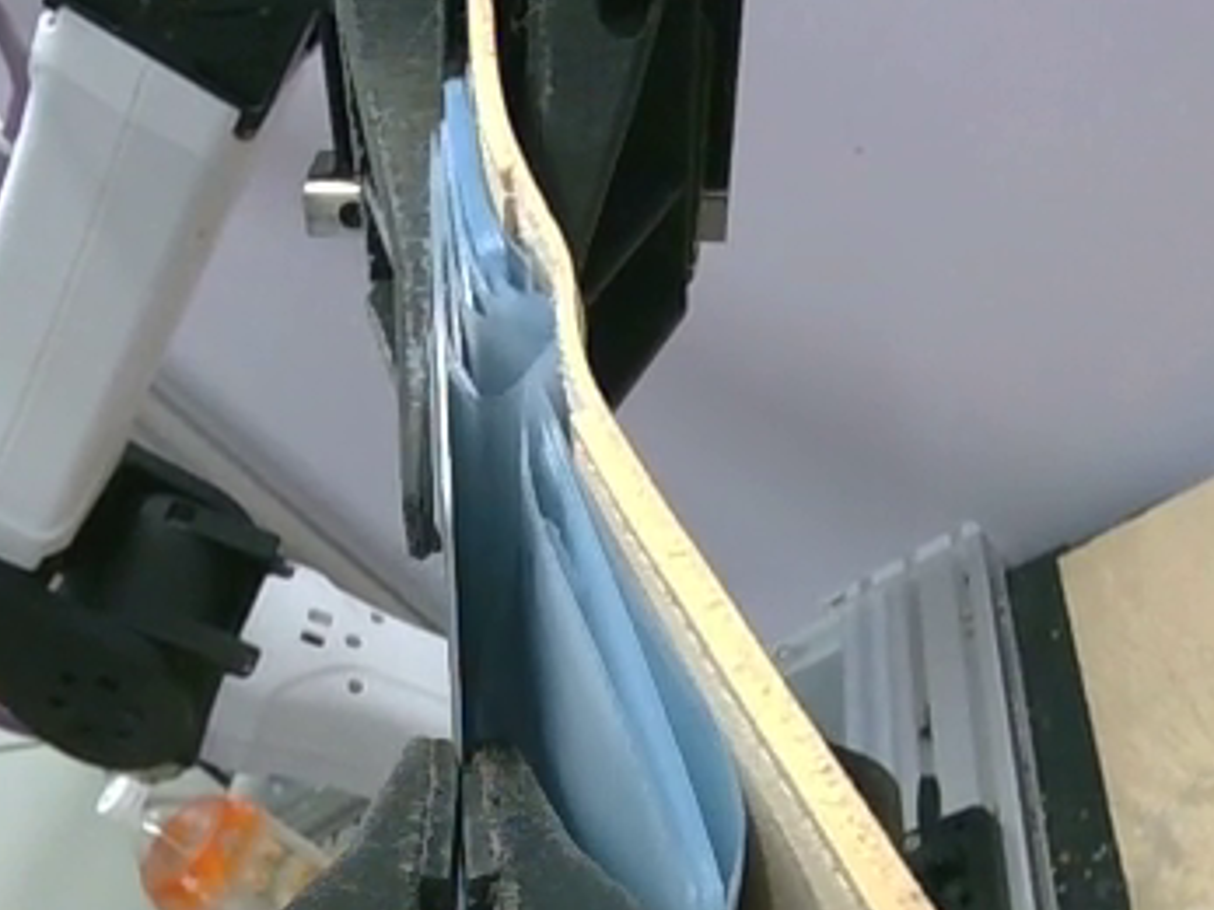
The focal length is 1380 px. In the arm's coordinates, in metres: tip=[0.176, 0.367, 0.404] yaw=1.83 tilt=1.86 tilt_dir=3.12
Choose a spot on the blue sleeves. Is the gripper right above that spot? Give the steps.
Blue sleeves: pixel (554, 596)
Where the gripper would land: below the picture
Offset right in the picture ≈ 0.022 m
Offset up in the picture ≈ -0.005 m, after correcting for the viewing angle (in raw pixels, the point is above the landing spot)
Picture right, in the arm's axes = (cos(yaw), sin(yaw)) = (cos(1.83), sin(1.83)) = (-0.256, 0.967)
Picture up, in the arm's axes = (-sin(yaw), cos(yaw)) = (-0.967, -0.256)
Move = offset right × picture right + offset up × picture up = 0.022 × (-0.256, 0.967) + (-0.005) × (-0.967, -0.256) = (-0.001, 0.023) m
New position = tip + move = (0.176, 0.367) + (-0.001, 0.023) = (0.175, 0.390) m
Distance to move = √((-0.001)² + 0.023²) = 0.023 m
Lined up (within 0.02 m)? 0.023 ≥ 0.02, so no
